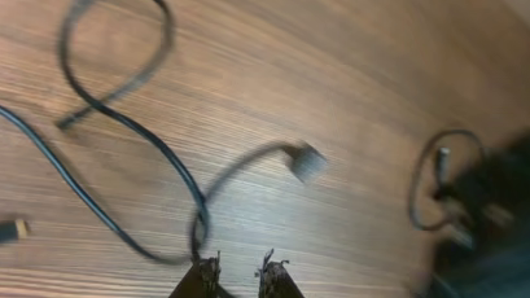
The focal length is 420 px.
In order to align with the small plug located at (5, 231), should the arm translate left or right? It's left for the small plug located at (5, 231).
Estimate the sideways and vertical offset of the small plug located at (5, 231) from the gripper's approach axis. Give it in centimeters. It's 18.2 cm to the left and 13.5 cm down in the gripper's frame.
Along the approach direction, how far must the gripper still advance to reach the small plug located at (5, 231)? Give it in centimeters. I'd say 18.2 cm.
